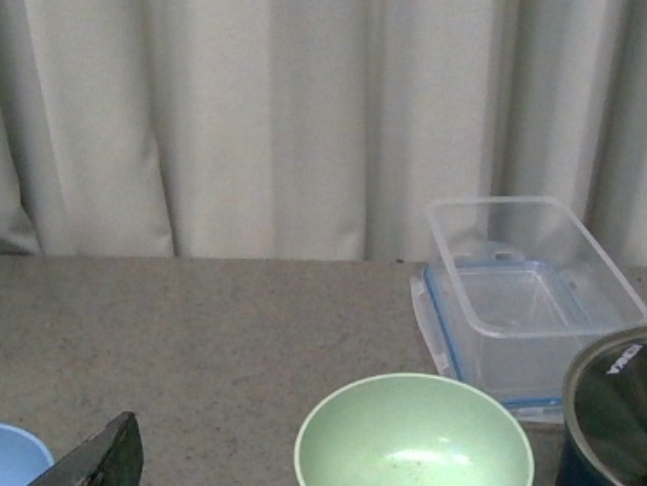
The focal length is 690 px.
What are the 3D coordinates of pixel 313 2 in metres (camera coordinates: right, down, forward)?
(-0.008, -0.195, 0.572)

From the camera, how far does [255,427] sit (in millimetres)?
485

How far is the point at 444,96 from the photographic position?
61.5 centimetres

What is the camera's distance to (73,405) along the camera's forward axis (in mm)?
514

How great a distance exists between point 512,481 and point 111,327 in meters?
0.37

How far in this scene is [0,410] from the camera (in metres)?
0.51

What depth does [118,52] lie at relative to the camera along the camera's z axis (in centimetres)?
59.5

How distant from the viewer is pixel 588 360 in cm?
40.0

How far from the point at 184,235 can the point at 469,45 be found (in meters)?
0.32

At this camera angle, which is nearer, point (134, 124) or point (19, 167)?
point (134, 124)

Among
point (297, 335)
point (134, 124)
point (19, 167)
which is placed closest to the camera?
point (297, 335)

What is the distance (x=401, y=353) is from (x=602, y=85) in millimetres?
297

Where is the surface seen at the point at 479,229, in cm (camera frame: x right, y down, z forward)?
(15.2, -1.2, 66.9)

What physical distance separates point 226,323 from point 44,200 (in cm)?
24.1

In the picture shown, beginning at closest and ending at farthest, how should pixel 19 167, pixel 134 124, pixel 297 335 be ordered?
pixel 297 335, pixel 134 124, pixel 19 167

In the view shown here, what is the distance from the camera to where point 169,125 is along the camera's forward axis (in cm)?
64.4

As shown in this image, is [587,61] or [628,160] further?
[628,160]

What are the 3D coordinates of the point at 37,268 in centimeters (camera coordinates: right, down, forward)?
(-28.3, 2.5, 69.5)

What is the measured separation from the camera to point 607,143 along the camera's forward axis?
2.155 ft

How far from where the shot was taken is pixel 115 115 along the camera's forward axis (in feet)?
2.03

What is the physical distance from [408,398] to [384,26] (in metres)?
0.33

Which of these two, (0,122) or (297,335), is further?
(0,122)

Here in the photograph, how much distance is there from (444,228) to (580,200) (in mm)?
133
